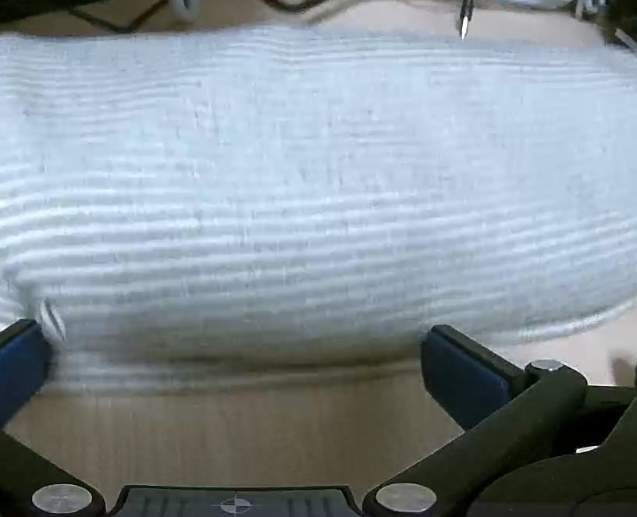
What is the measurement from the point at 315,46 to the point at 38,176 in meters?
0.089

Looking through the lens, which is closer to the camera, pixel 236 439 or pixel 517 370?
pixel 517 370

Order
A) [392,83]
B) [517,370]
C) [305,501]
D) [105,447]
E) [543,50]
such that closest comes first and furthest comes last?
[305,501]
[517,370]
[105,447]
[392,83]
[543,50]

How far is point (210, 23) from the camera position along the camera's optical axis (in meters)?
0.295

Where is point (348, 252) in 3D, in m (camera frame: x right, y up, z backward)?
(0.007, 0.001, -0.139)

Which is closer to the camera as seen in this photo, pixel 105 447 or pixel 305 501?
pixel 305 501

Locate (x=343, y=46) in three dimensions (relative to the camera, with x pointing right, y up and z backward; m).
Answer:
(0.008, 0.061, -0.165)

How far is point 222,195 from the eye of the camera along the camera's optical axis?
0.126m

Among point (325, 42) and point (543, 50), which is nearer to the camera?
point (325, 42)

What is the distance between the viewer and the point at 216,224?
12.4cm

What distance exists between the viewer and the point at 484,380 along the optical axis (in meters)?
0.114

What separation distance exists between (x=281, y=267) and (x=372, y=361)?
5.0cm

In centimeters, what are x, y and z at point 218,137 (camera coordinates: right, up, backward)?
(-2.3, 2.8, -13.2)

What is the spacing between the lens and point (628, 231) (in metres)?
0.174

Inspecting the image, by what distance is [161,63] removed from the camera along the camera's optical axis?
141 millimetres

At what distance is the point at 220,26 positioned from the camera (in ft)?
0.968

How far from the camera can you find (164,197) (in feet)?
0.393

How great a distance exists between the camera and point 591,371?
0.186 meters

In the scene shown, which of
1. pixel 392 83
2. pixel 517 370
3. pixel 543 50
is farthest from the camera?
pixel 543 50

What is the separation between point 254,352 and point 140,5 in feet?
0.751

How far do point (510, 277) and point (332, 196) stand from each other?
0.059 m

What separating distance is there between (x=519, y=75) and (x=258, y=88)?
0.293 ft

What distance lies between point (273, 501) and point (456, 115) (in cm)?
12.8
